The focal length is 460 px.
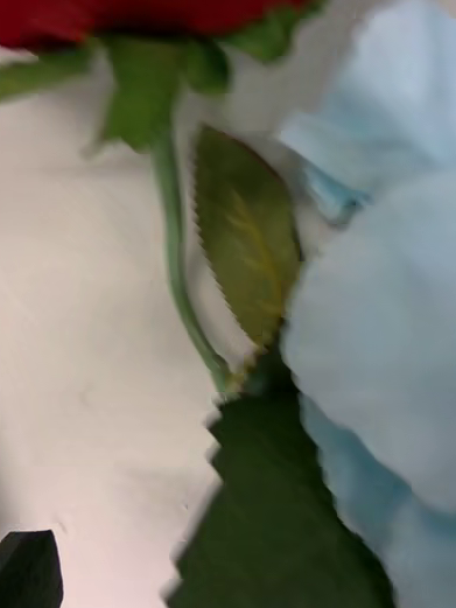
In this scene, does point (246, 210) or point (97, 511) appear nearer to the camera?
point (246, 210)

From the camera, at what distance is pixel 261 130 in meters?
0.116

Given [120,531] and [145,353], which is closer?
[145,353]

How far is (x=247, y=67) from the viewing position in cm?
11.1

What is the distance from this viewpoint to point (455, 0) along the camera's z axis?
104mm

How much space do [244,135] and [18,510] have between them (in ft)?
0.498

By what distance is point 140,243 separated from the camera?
128mm

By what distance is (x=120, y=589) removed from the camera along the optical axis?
0.589 ft

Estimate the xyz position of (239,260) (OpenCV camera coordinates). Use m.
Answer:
(0.003, -0.012, 0.127)

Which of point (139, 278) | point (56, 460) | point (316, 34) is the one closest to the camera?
point (316, 34)

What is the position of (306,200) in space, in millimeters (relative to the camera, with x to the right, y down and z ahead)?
(21, -27, 121)

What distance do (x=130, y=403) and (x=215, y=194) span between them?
0.235 ft

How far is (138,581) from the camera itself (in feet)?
0.582

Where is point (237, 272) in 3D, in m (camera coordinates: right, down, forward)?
(0.003, -0.009, 0.129)

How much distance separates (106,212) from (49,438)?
80 mm

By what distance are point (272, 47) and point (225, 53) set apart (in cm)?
1.2

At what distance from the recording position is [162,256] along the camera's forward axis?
12.9cm

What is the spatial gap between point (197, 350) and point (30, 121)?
7.6 cm

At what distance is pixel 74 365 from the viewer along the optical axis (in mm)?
143

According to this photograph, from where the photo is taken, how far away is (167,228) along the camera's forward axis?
0.126 metres

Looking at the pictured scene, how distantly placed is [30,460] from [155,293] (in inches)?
3.07

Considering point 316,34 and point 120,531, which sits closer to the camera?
point 316,34

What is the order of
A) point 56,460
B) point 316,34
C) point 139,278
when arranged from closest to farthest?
1. point 316,34
2. point 139,278
3. point 56,460
